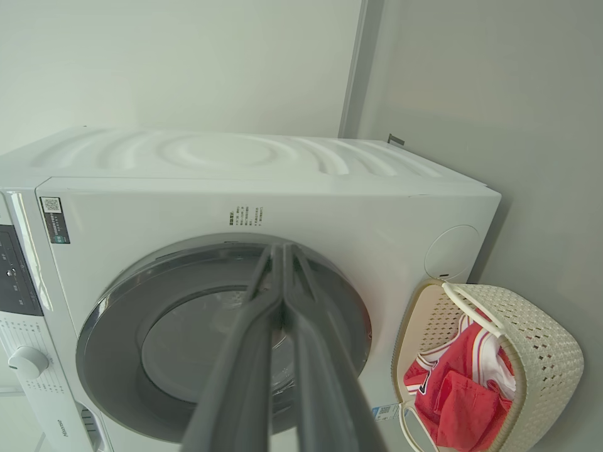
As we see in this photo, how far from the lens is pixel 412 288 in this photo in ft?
1.736

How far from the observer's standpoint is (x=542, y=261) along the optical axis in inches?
19.16

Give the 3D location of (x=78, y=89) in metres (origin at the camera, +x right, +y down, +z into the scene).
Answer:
(-0.627, -0.387, 0.820)

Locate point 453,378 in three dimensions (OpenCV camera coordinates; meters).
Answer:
(0.227, 0.228, 0.459)

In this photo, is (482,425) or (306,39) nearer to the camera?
(482,425)

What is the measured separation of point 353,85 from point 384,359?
789 mm

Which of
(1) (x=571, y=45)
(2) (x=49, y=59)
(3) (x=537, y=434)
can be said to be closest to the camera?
(3) (x=537, y=434)

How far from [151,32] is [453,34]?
2.456ft

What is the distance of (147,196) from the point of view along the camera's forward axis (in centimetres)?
39.1

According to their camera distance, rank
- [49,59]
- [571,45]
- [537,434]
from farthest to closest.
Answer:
[49,59]
[571,45]
[537,434]

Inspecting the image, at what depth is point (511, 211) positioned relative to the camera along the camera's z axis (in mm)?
549

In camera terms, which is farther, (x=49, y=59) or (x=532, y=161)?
(x=49, y=59)

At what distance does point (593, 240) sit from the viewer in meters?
0.421

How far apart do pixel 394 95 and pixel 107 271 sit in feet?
2.963

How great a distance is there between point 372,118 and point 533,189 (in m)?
0.670

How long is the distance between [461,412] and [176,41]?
3.424 feet

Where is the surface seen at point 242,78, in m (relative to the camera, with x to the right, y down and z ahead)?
(-0.174, -0.425, 0.903)

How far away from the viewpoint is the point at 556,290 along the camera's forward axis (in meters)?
0.461

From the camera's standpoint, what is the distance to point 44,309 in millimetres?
432

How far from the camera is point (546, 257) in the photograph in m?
0.480

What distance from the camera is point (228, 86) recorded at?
902mm

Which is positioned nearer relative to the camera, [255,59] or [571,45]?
[571,45]

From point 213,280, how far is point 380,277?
0.266 meters
